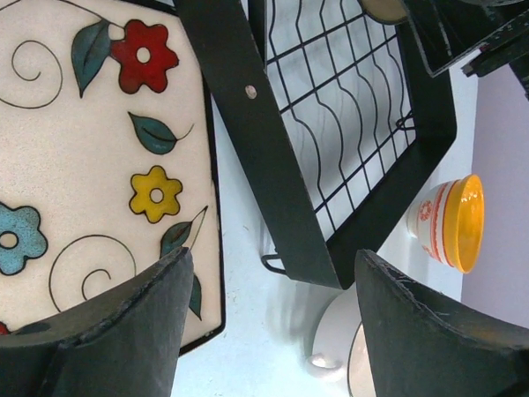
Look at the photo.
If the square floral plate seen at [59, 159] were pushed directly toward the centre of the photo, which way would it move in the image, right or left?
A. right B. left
A. right
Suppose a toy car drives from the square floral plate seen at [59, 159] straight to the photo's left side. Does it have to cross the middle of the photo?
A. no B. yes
A. no
